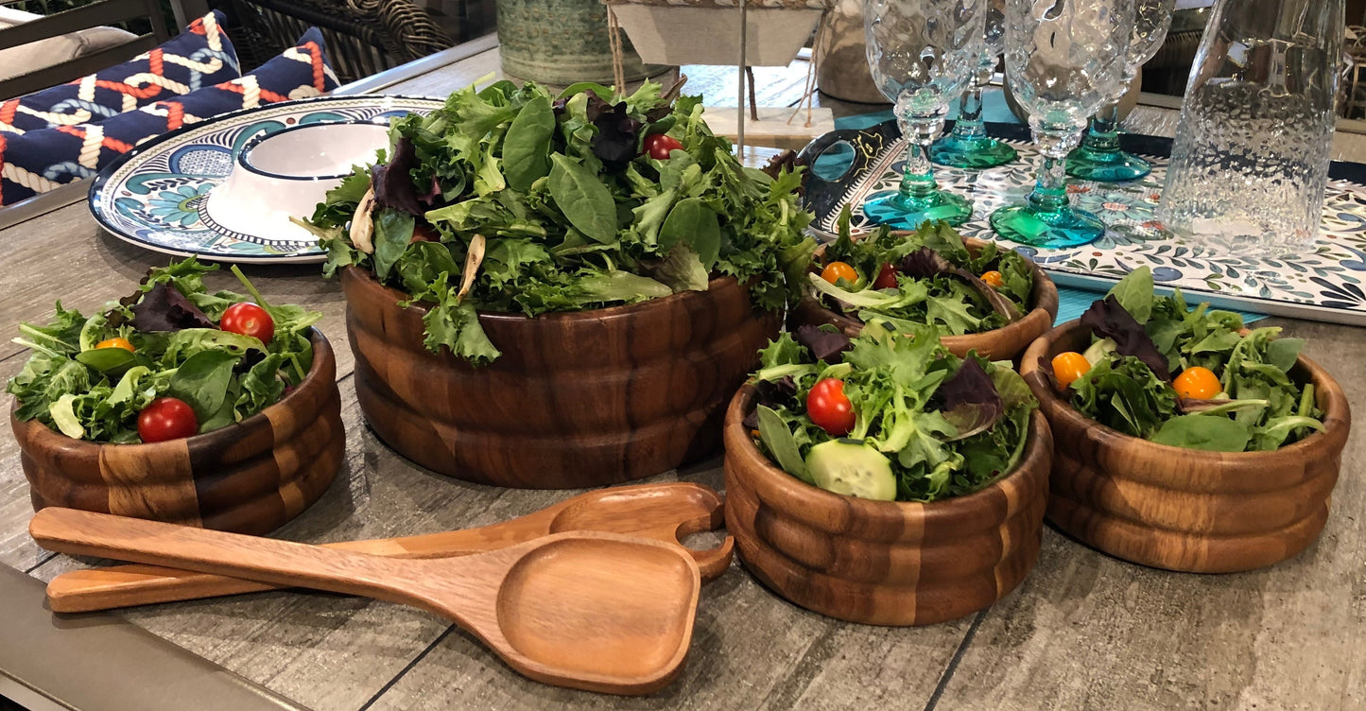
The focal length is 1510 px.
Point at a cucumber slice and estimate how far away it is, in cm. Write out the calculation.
Pixel: (851, 469)
Edge pixels: (806, 456), (895, 484)
Apparent size = √((895 - 806)² + (484 - 456)²) = 93 px
Real size ≈ 4.2 cm
Distance = focal length × real size / apparent size = 1510 × 4.2 / 93 = 68.2 cm
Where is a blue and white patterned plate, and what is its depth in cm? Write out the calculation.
Pixel: (199, 164)
Edge pixels: (101, 224), (438, 98)
Apparent size = √((438 - 101)² + (224 - 98)²) = 360 px
Real size ≈ 27.9 cm
Distance = focal length × real size / apparent size = 1510 × 27.9 / 360 = 117.0 cm
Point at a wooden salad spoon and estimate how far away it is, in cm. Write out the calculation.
Pixel: (567, 514)
Edge pixels: (48, 597), (720, 509)
Apparent size = √((720 - 48)² + (597 - 509)²) = 678 px
Real size ≈ 34.0 cm
Distance = focal length × real size / apparent size = 1510 × 34.0 / 678 = 75.7 cm
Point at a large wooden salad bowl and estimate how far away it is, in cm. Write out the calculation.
Pixel: (559, 387)
Edge pixels: (358, 395), (743, 379)
Apparent size = √((743 - 358)² + (395 - 379)²) = 385 px
Real size ≈ 20.4 cm
Distance = focal length × real size / apparent size = 1510 × 20.4 / 385 = 80.0 cm
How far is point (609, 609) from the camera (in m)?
0.704
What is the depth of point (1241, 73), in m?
1.046
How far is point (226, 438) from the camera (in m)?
0.735
